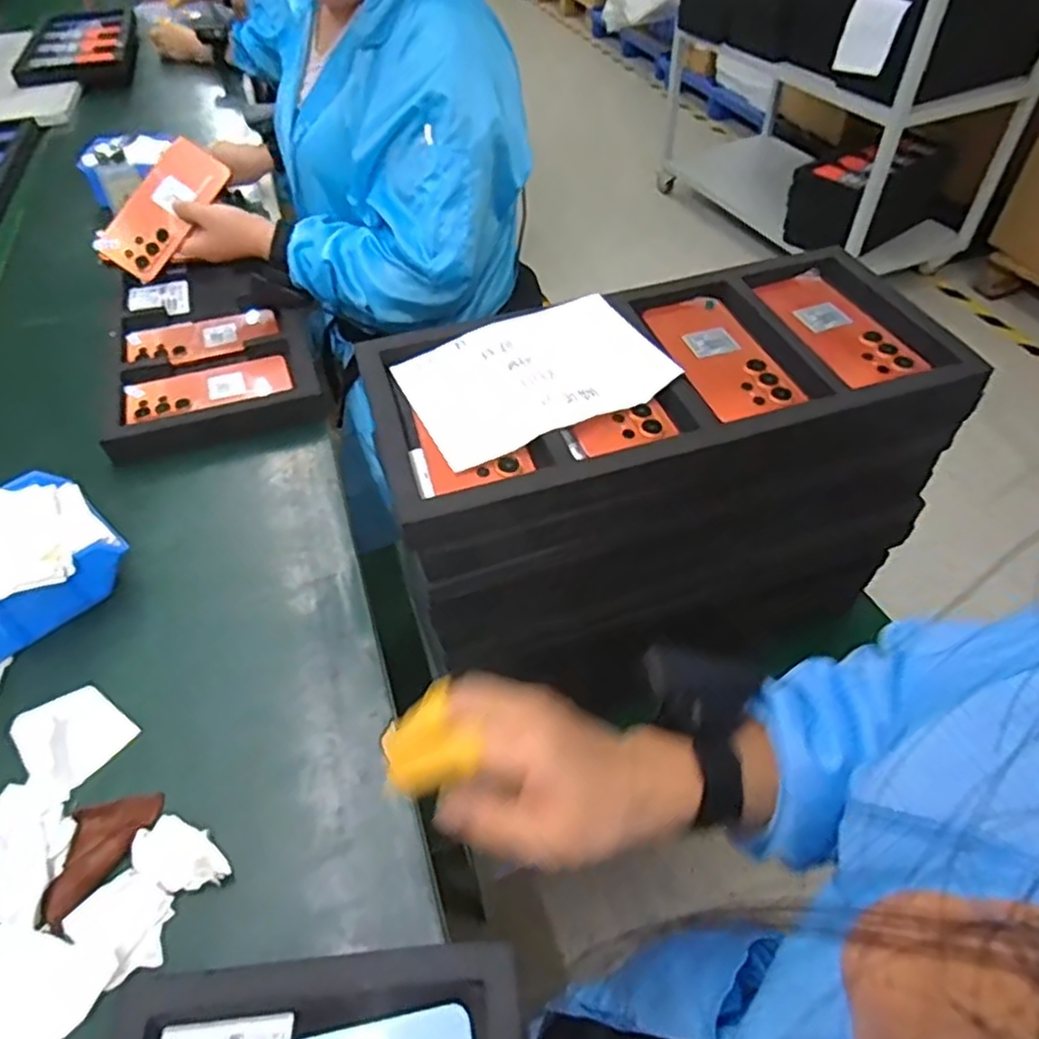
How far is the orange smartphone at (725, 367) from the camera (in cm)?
59.9
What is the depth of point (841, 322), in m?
0.602
